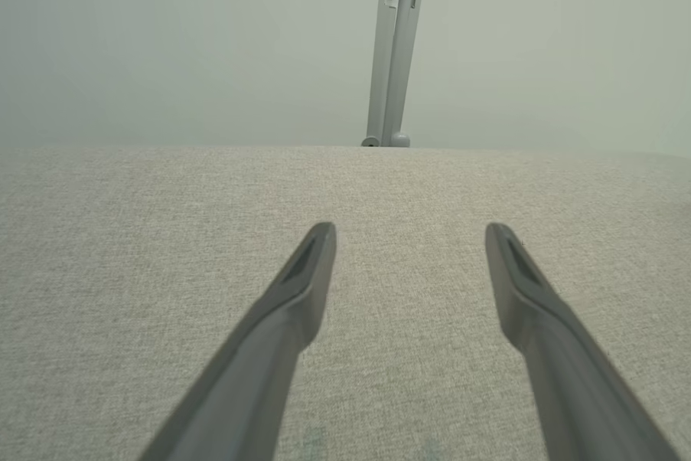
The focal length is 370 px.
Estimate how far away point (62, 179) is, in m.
0.260
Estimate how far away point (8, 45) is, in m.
0.484
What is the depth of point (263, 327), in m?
0.069
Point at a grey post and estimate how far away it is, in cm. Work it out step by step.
Pixel: (392, 43)
Edges: (374, 46), (413, 50)
Apparent size = √((413 − 374)² + (50 − 46)²) = 39 px
True size ≈ 6.9 cm
Distance from the camera = focal length × true size ÷ apparent size = 370 × 6.9 ÷ 39 = 65.5 cm
